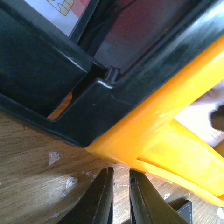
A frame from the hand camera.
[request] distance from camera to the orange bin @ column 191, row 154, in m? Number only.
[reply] 0.071
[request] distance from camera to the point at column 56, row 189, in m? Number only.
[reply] 0.084
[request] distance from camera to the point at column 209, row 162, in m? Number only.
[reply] 0.077
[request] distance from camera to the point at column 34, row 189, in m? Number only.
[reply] 0.079
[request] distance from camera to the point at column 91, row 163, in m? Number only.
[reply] 0.096
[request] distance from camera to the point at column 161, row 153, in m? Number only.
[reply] 0.067
